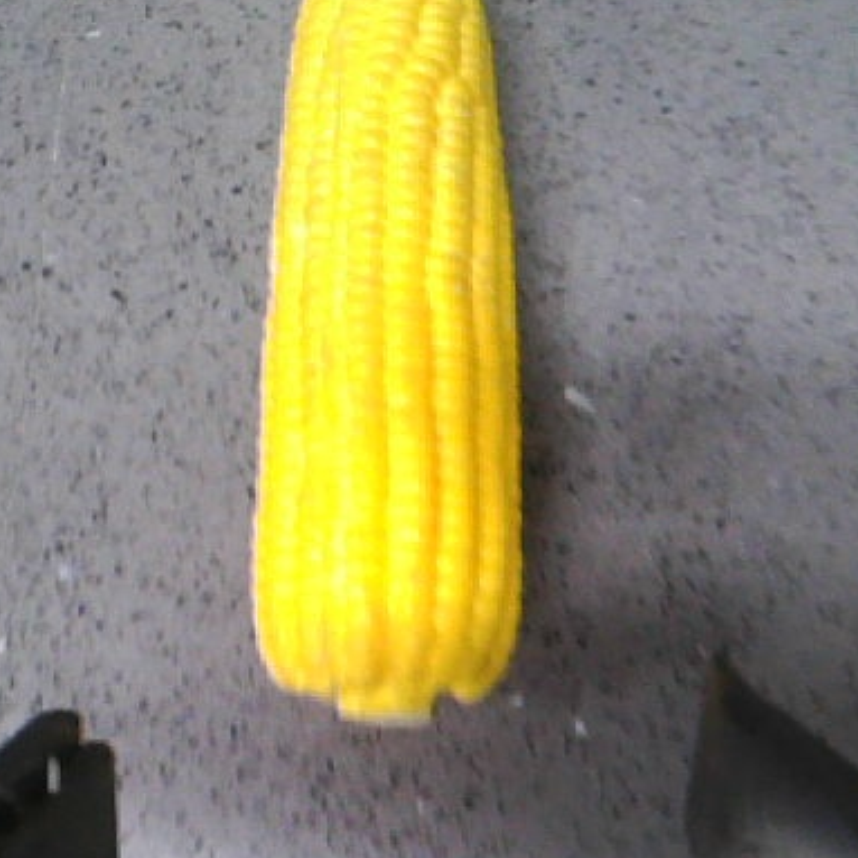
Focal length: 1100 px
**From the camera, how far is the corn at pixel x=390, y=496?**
Relative to the camera, the corn sits at a depth of 0.196m.

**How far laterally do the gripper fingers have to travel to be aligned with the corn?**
The lateral move that lines the hand up with the corn is 0.001m left.

